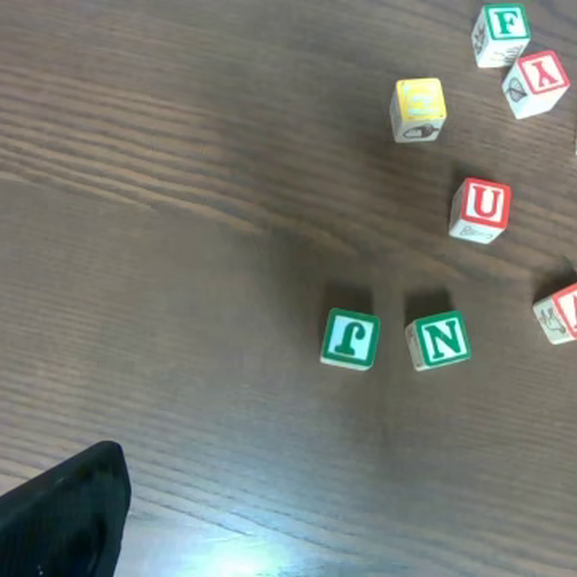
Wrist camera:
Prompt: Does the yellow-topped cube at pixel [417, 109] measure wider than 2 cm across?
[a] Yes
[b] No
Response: a

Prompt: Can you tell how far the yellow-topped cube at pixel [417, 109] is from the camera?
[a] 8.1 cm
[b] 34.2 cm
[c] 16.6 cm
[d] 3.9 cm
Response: b

